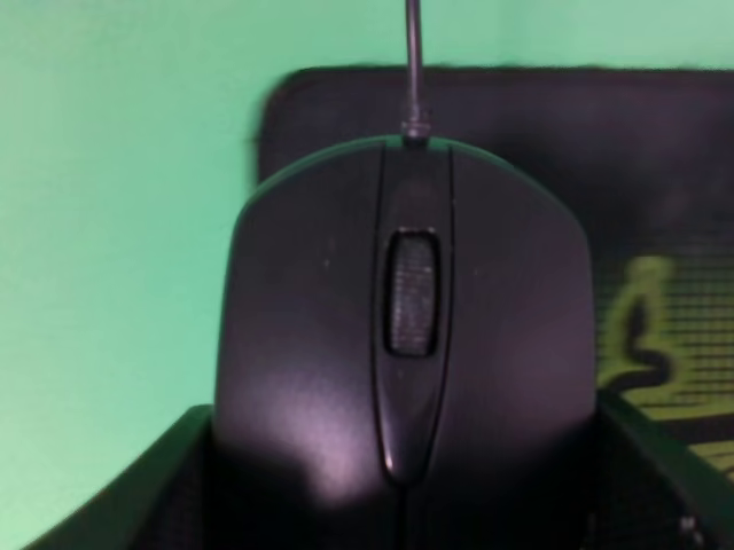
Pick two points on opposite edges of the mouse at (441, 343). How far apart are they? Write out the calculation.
Actual size ≈ 5.6 cm
Edge pixels: (221, 341), (594, 345)
Size in pixels = √((594 - 221)² + (345 - 341)²) = 373 px
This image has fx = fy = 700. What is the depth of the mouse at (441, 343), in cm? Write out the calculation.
Depth = focal length × actual size / size in pixels = 700 × 5.6 / 373 = 10.5 cm
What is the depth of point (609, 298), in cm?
20.3
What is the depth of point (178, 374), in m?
0.205
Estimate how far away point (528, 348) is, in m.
0.102
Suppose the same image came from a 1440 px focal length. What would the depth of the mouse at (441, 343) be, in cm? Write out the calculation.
Depth = focal length × actual size / size in pixels = 1440 × 5.6 / 373 = 21.6 cm
